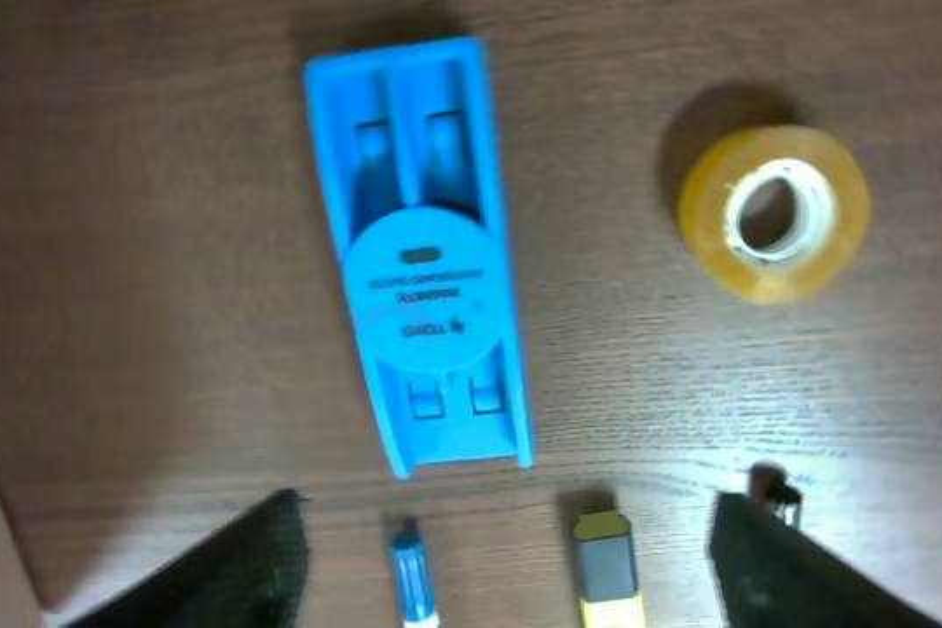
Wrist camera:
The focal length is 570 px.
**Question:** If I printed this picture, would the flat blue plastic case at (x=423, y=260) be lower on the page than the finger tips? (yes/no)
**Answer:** No

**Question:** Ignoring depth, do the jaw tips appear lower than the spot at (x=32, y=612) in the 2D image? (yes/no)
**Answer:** No

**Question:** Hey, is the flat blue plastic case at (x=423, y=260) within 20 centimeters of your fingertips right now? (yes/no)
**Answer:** Yes

